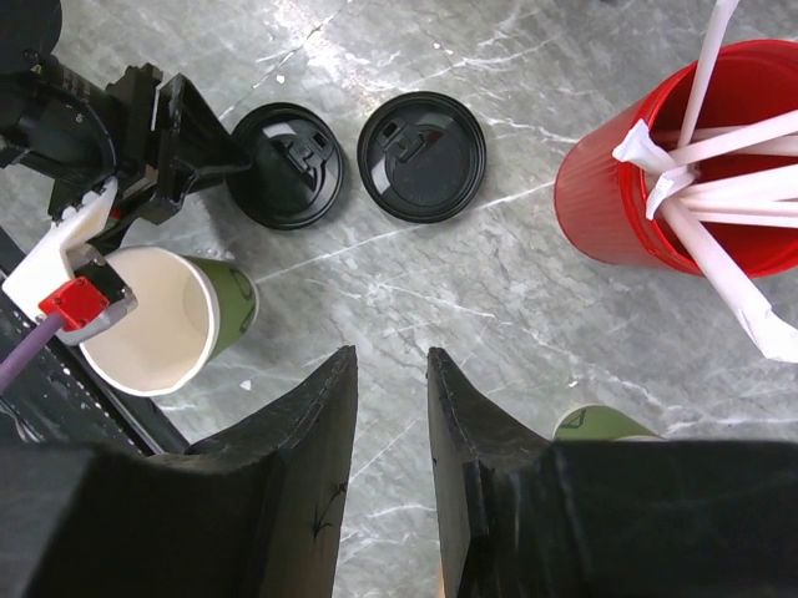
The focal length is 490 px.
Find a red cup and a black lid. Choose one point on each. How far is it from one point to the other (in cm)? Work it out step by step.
Red cup: pixel (624, 201), depth ≈ 24.3 cm
Black lid: pixel (293, 168), depth ≈ 37.4 cm
Gap in the image plane ≈ 20.1 cm
Depth gap = 37.4 - 24.3 = 13.1 cm
Distance = √(gap in the image plane² + depth gap²) = √(20.1² + 13.1²) = 24.0 cm
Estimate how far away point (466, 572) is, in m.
0.063
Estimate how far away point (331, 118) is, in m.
0.377
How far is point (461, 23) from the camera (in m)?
0.364
